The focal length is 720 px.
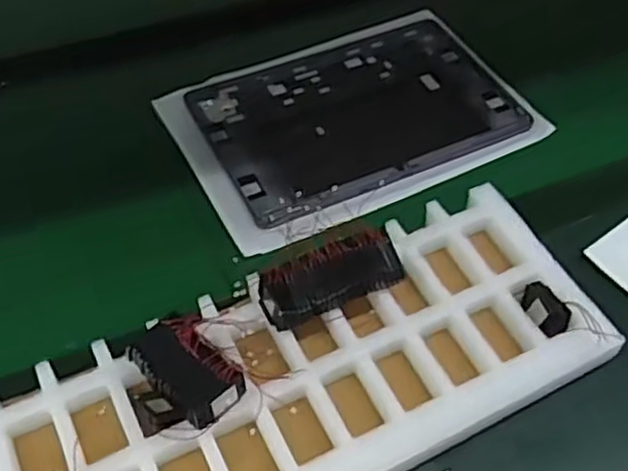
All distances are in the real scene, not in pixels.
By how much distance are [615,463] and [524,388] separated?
0.230ft

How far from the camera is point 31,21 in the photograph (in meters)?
0.754

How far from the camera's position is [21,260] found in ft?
2.466

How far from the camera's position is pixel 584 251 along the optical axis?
20.10 inches

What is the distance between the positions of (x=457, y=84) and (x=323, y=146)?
13.9cm

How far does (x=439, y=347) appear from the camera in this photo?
1.554ft

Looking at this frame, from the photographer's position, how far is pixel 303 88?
2.100 feet

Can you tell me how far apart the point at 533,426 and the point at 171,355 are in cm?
21.6

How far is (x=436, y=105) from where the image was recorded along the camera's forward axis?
2.049 ft

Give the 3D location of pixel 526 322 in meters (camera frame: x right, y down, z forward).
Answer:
(0.135, 0.055, 0.452)

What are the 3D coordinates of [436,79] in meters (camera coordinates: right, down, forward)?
(0.108, -0.137, 0.643)

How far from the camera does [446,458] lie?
409mm

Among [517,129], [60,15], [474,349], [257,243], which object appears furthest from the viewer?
[60,15]

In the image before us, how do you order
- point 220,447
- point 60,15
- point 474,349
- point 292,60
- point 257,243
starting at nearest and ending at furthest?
point 220,447 → point 474,349 → point 257,243 → point 292,60 → point 60,15

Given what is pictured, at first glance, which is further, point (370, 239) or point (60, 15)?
point (60, 15)

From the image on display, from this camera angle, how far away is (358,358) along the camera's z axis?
0.440 meters

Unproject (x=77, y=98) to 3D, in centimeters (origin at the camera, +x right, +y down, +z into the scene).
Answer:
(-24.9, -14.4, 77.9)

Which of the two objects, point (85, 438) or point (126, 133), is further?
point (126, 133)

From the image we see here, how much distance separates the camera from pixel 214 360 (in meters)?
0.414

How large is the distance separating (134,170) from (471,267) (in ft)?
1.468

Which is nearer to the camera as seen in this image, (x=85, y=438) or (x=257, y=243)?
(x=85, y=438)

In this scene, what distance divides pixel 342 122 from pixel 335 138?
19 millimetres

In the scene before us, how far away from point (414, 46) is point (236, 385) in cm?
38.9
